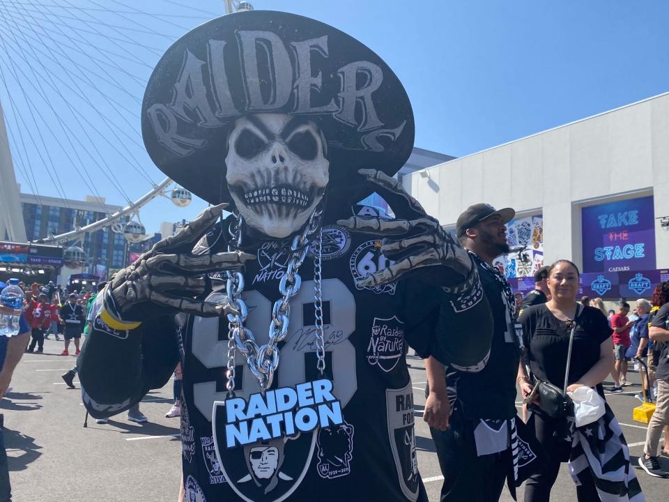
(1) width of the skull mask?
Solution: Looks like 0.24 m.
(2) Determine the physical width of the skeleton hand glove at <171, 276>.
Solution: That'd be about 0.17 m.
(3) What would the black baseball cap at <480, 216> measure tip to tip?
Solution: Probably 0.23 m.
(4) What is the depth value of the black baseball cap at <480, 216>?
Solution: The camera is 3.40 m from the black baseball cap at <480, 216>.
